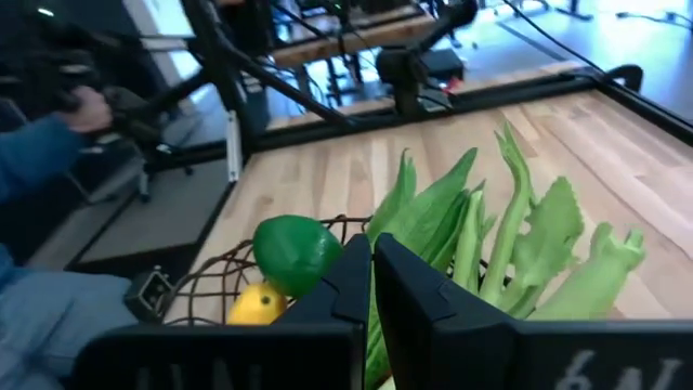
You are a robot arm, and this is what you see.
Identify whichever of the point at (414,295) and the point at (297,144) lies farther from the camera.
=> The point at (297,144)
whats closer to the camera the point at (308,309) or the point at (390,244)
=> The point at (308,309)
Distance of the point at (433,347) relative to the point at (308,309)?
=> Roughly 2.2 centimetres
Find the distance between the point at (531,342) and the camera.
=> Roughly 3.4 centimetres
